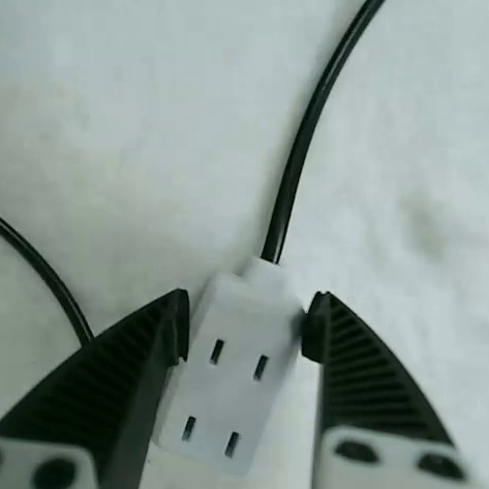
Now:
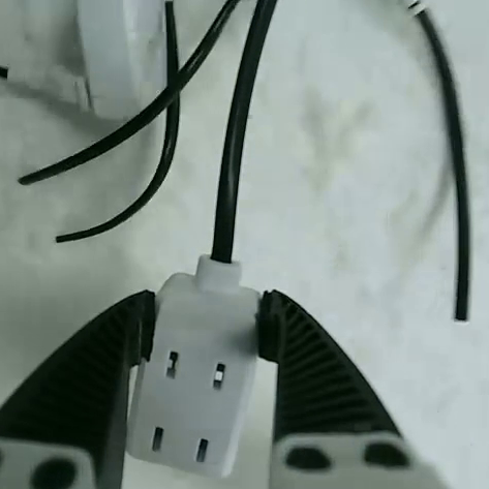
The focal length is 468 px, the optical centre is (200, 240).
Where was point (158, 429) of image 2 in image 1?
moved
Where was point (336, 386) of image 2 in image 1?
on the gripper
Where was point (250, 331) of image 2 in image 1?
moved
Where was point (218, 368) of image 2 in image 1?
moved
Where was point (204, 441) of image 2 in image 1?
moved
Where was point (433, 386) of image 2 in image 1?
out of view
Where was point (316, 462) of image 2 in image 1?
on the gripper
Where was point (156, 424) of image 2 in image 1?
moved
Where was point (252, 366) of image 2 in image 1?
moved
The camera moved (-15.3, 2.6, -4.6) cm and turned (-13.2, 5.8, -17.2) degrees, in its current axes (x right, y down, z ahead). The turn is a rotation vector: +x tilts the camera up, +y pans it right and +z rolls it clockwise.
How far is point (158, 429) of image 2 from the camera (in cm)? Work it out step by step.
Match in image 1: it moved, so can't triangulate
Depth ≈ 13.9 cm
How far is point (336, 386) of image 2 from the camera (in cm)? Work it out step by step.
Match in image 1: it moves with the camera, so can't triangulate
Depth ≈ 9.4 cm
